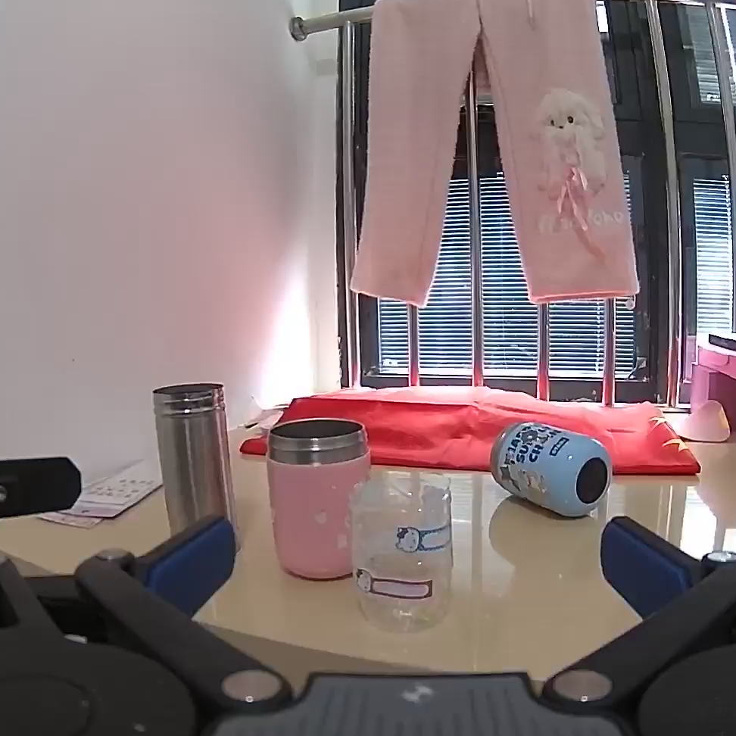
To place the blue cup at (554, 468) at the red cloth at (416, 427), the robot would have to move it horizontally to the left in the image.
The photo shows the blue cup at (554, 468), relative to the pink cup at (319, 461), on the right.
Camera depth of the blue cup at (554, 468) relative to the red cloth at (416, 427): closer.
toward the pink cup at (319, 461), the camera-relative depth direction for the red cloth at (416, 427): closer
